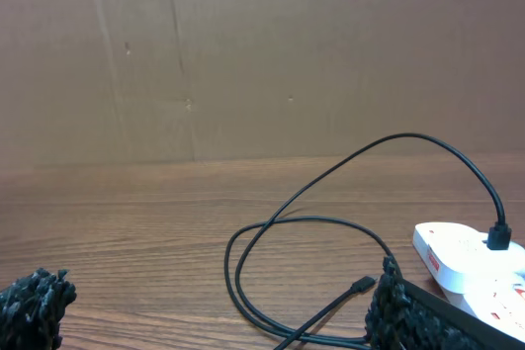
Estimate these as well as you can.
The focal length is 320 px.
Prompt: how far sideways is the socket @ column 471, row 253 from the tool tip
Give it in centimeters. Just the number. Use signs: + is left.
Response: -21.4

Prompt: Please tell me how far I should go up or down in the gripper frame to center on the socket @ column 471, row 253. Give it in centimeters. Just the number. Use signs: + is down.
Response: 10.6

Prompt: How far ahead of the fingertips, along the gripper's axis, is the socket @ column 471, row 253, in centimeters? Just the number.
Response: 14.8

